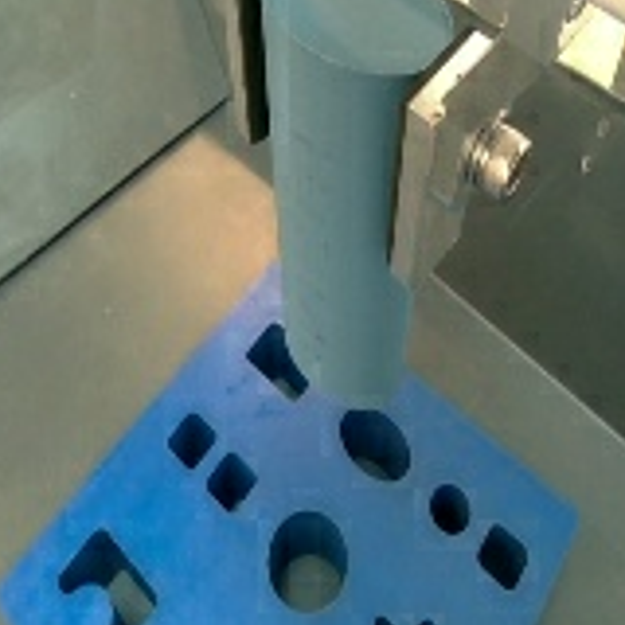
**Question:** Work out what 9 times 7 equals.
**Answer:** Nine times seven equals 63.

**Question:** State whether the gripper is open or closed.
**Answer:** The gripper is closed around a grey-blue cylinder.

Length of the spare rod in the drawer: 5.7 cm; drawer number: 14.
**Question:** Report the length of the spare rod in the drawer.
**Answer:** 5.7 cm

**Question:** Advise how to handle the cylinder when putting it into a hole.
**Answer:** Keep it upright and lower it gently.

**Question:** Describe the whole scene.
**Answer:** A gripper with metal jaws holds a grey-blue cylinder above a blue board. The board has holes of several shapes, some round and some angular, and lies on a plain greyish-tan surface.

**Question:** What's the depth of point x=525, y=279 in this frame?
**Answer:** 16.9 inches

